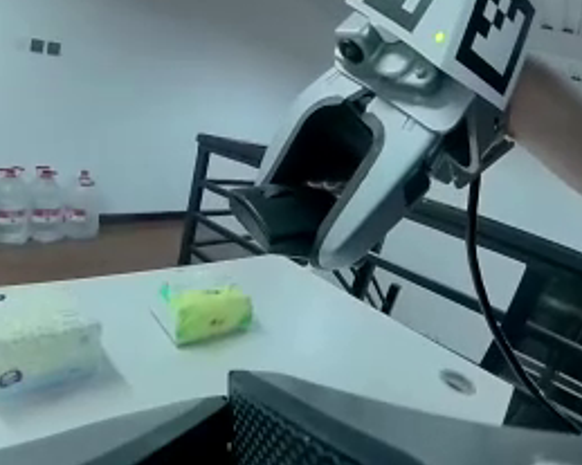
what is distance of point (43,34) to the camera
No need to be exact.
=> 170 centimeters
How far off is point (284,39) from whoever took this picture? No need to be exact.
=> 334 centimeters
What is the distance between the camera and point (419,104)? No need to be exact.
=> 17 centimeters
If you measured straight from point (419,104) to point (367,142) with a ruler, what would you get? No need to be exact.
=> 8 centimeters
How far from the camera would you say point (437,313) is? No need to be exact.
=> 363 centimeters
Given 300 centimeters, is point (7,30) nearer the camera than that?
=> yes
